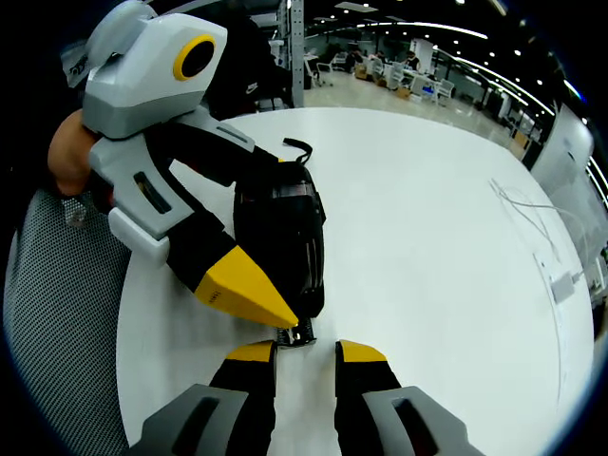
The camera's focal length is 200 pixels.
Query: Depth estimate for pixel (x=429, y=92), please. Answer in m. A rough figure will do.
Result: 2.50
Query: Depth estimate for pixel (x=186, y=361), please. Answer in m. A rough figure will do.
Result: 0.12
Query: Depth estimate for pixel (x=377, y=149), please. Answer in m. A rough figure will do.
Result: 0.27
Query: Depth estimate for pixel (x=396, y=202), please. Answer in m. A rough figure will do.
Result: 0.20
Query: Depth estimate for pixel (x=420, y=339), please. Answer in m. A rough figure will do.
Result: 0.13
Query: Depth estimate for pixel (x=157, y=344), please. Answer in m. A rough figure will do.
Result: 0.12
